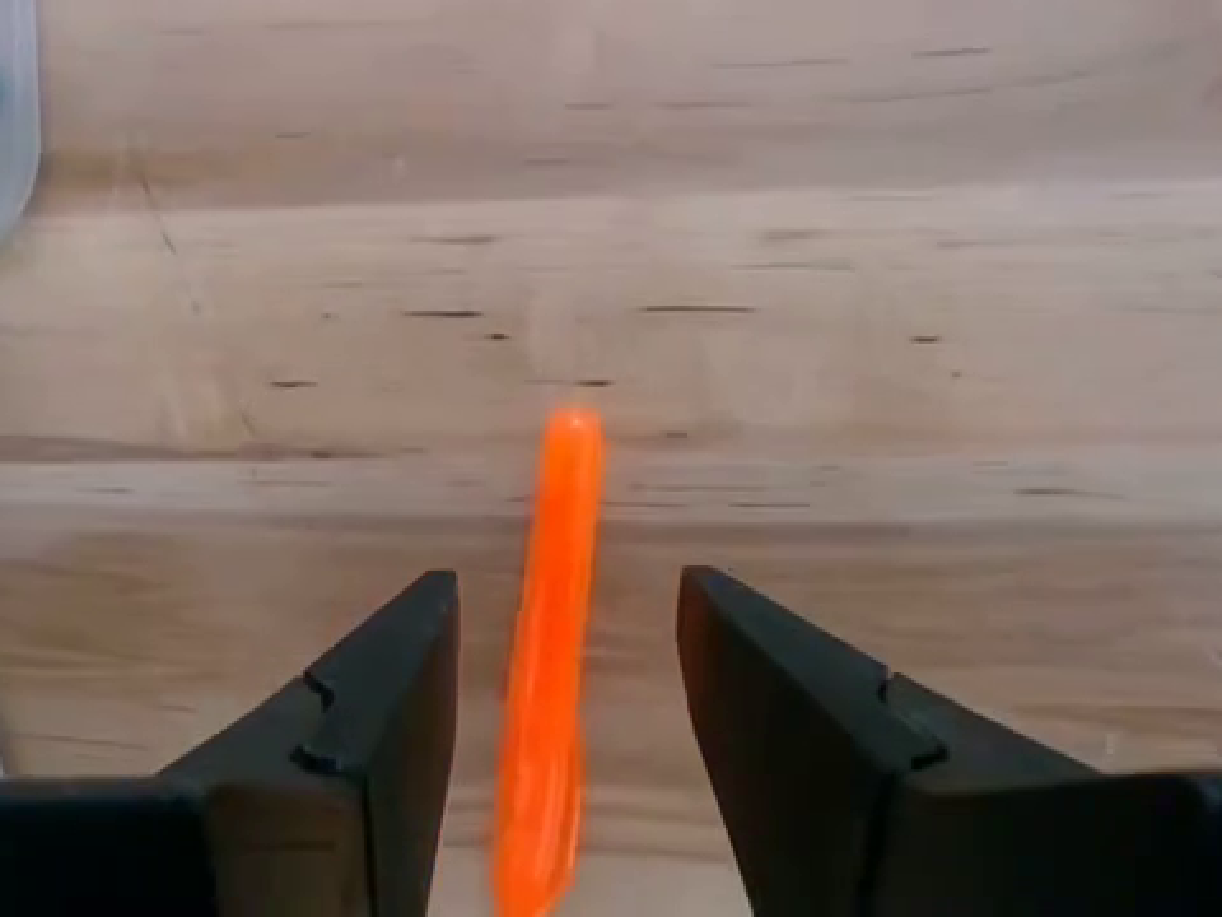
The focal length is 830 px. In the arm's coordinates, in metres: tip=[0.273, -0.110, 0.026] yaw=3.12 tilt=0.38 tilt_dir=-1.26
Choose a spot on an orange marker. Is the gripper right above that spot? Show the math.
Orange marker: at (551, 650)
Where the gripper would land: (587, 567)
Gap right in the picture: about -0.007 m
Gap up in the picture: about -0.015 m
Picture right, in the arm's axes = (cos(yaw), sin(yaw)) = (cos(3.12), sin(3.12)) = (-1.000, 0.022)
Picture up, in the arm's axes = (-sin(yaw), cos(yaw)) = (-0.022, -1.000)
Move = gap right * picture right + gap up * picture up = -0.007 * (-1.000, 0.022) + (-0.015) * (-0.022, -1.000) = (0.007, 0.015) m
Target = tip + move = (0.273, -0.110) + (0.007, 0.015) = (0.280, -0.095) m
Length of the move = sqrt(0.007^2 + 0.015^2) = 0.017 m
Lined up (within 0.02 m)? 0.017 < 0.02, so yes
